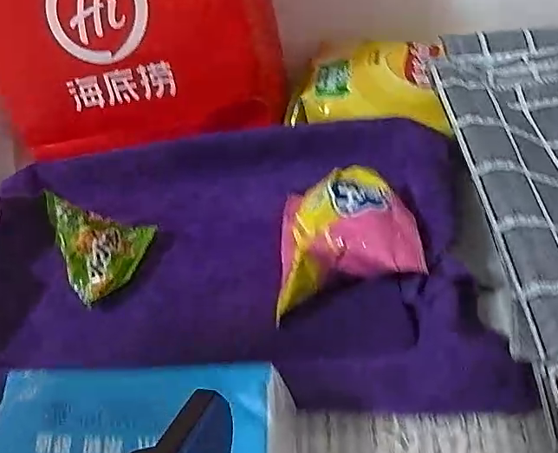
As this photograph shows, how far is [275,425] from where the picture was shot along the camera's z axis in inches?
8.49

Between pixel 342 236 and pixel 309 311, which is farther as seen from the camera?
pixel 309 311

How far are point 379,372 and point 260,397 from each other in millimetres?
61

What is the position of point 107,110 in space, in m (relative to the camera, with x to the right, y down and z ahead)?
(-0.140, -0.091, 0.405)

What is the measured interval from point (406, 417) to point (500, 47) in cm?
29.7

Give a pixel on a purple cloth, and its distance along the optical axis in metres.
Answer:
[230, 197], 0.399 metres

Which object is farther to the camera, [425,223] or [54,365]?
[54,365]

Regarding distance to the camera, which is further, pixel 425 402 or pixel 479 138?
pixel 479 138

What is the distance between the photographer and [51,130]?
424mm

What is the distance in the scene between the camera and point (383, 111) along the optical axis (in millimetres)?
390

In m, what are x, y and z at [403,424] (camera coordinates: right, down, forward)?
(0.060, 0.101, 0.253)

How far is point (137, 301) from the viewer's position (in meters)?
0.348

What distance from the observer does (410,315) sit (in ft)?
0.935

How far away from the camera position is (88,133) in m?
0.423

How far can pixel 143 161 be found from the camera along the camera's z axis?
0.420 m

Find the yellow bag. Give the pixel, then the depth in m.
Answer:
(366, 84), 0.404 m

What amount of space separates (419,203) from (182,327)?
0.539 feet

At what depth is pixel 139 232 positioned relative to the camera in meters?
0.373

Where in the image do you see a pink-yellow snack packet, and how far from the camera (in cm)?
[348,236], 27.4 cm

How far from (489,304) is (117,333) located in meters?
0.233
